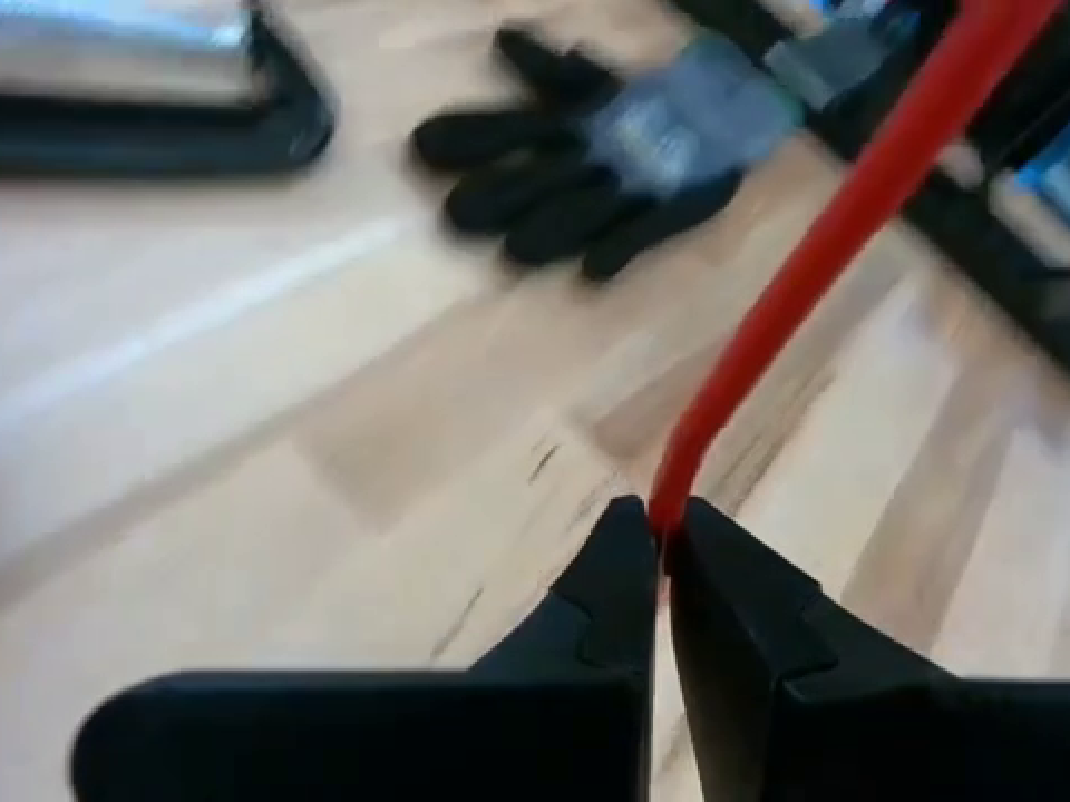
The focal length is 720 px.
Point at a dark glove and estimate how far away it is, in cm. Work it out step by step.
Position in the image: (600, 165)
Edges: (495, 51), (694, 226)
Size in pixels = √((694 − 495)² + (226 − 51)²) = 265 px
Physical size ≈ 13.0 cm
Depth = focal length × physical size ÷ size in pixels = 720 × 13.0 ÷ 265 = 35.3 cm
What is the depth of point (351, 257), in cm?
26.5
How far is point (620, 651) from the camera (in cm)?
6.2
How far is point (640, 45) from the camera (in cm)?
43.2
